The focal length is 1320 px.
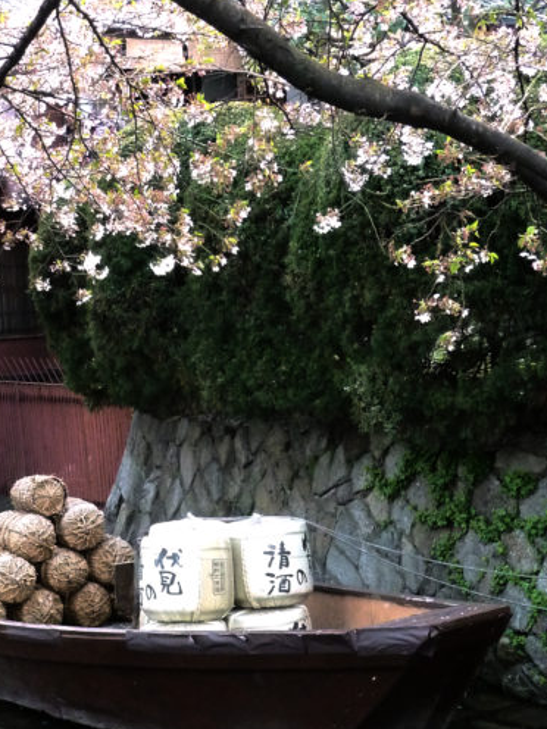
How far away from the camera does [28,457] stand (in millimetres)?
18665

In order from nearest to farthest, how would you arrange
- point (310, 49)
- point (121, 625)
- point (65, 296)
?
point (310, 49)
point (121, 625)
point (65, 296)

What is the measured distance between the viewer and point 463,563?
10895 mm

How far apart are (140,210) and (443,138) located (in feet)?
8.48

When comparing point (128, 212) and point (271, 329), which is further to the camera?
point (271, 329)

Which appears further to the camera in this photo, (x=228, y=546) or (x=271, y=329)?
(x=271, y=329)

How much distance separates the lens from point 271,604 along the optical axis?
9.35 m

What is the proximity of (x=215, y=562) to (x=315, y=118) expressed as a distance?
4.36 meters

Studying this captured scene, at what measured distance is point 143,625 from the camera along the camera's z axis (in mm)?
9654

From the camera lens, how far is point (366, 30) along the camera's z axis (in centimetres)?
837

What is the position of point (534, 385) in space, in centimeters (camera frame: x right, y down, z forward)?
(197, 17, 1006)

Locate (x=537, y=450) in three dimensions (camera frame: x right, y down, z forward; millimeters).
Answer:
(2091, 686, 10524)

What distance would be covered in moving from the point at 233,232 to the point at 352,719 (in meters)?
4.70

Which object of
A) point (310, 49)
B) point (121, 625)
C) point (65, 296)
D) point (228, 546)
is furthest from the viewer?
point (65, 296)

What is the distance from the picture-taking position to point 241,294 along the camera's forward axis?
12.5 meters

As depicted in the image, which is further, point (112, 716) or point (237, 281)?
point (237, 281)

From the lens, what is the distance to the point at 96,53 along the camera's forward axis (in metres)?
8.98

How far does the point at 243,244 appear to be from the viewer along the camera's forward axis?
1203cm

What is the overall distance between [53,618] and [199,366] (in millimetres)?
3103

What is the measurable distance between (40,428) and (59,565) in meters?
7.46

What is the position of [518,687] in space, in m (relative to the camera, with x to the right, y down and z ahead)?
(1.93, 2.54, 10.28)

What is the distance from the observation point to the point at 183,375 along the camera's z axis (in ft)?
44.7

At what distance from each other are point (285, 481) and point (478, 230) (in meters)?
3.80
